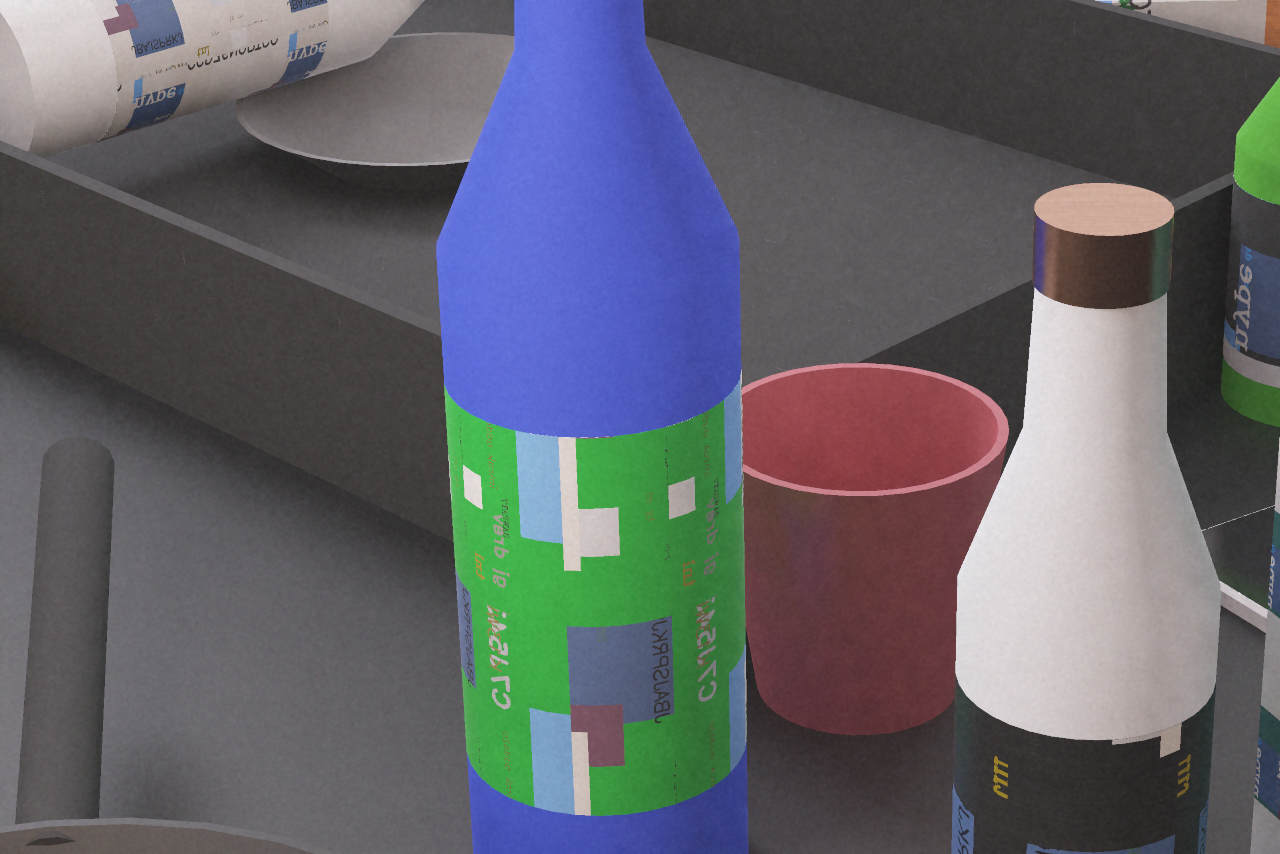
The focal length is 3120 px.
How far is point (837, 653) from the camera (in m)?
0.902
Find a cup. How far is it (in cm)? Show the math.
Position in the image: (861, 555)
Endpoints: (875, 364), (875, 734)
Apparent size = 734 − 364 = 370 px
True size ≈ 11.3 cm
Depth = focal length × true size / apparent size = 3120 × 11.3 / 370 = 95.3 cm
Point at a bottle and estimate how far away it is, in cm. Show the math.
Position in the image: (1089, 569)
Endpoints: (983, 517), (1198, 522)
Apparent size = √((1198 − 983)² + (522 − 517)²) = 215 px
True size ≈ 4.8 cm
Depth = focal length × true size / apparent size = 3120 × 4.8 / 215 = 69.7 cm
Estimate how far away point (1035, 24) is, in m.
1.297
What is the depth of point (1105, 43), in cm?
127.4
